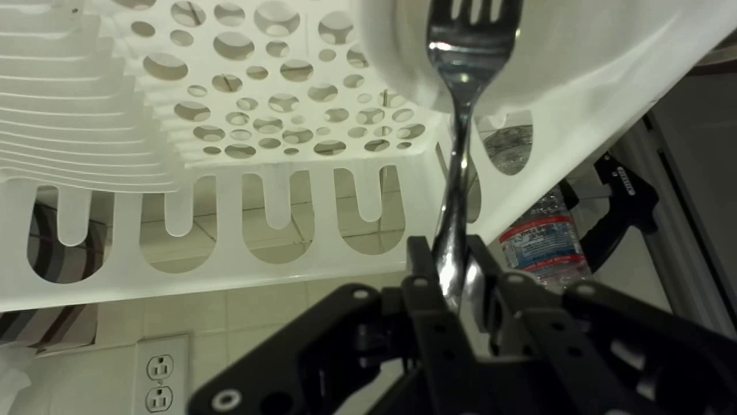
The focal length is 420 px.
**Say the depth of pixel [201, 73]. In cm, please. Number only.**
27.4

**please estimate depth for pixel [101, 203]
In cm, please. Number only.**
36.9

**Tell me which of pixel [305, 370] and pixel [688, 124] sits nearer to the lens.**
pixel [305, 370]

